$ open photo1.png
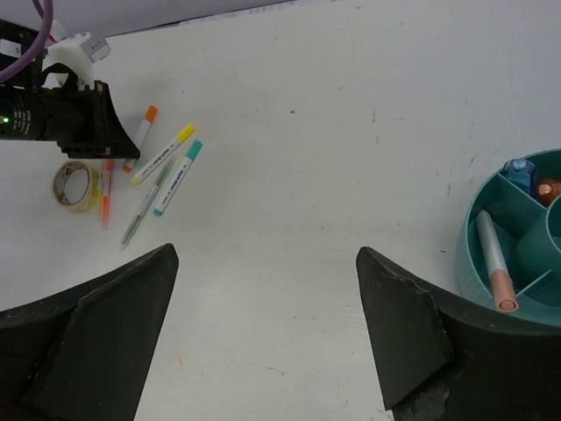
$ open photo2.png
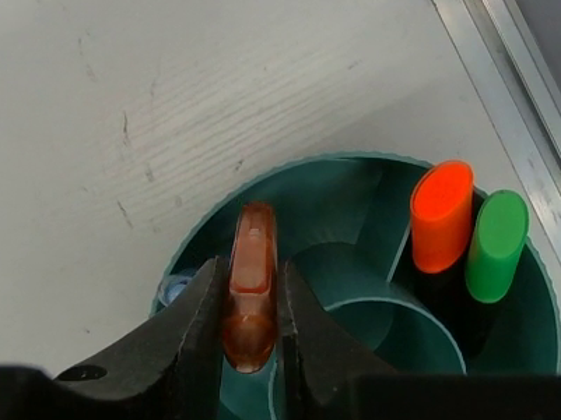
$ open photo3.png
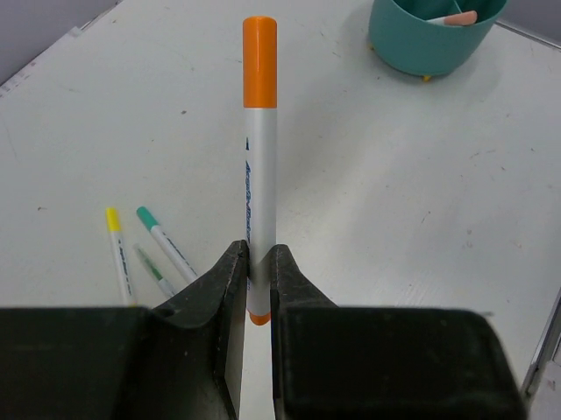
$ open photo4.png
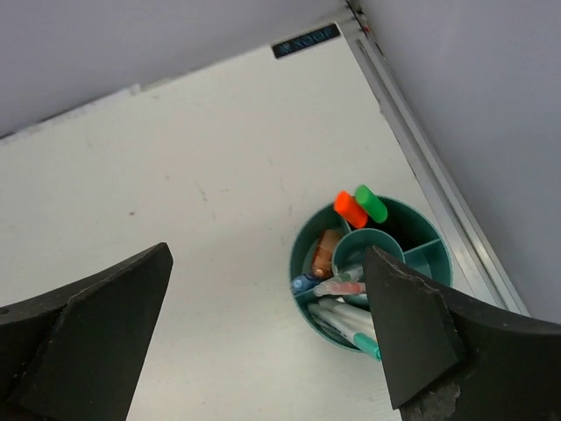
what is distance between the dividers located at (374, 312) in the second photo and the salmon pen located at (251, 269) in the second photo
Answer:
It comes to 135 mm.
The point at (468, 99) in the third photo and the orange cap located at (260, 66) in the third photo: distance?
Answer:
Roughly 439 mm.
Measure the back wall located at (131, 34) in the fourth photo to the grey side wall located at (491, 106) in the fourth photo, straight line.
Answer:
Around 509 mm, point to point.
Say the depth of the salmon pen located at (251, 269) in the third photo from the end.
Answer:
I'd estimate 137 mm.
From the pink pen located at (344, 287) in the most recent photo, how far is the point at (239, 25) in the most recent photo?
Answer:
491 mm or so.
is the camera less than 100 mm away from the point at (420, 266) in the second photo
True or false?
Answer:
False.
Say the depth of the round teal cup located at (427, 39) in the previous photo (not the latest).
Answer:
The round teal cup located at (427, 39) in the previous photo (not the latest) sits about 395 mm away.
